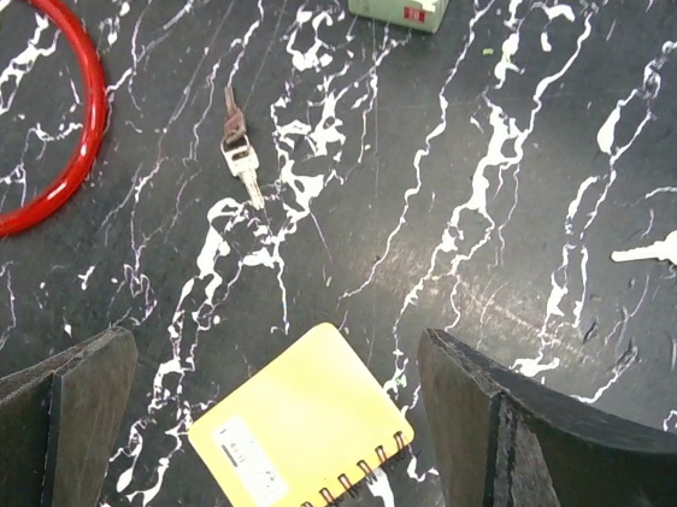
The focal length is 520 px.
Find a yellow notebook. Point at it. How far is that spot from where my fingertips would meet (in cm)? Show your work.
Where the fingertips would meet: at (271, 340), depth: about 14.9 cm
Yellow notebook: at (300, 432), depth: about 28.7 cm
Forward = object depth - fingertip depth = 28.7 - 14.9 = 13.8 cm
Right of the fingertips: about 0.8 cm
Down from the fingertips: about 6.7 cm
Distance = sqrt(forward^2 + right^2 + down^2) = sqrt(13.8^2 + 0.8^2 + 6.7^2) = 15.4 cm
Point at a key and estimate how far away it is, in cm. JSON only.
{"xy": [669, 249], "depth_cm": 27.7}
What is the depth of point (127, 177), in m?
0.34
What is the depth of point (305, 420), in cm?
28.8
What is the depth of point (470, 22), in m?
0.31
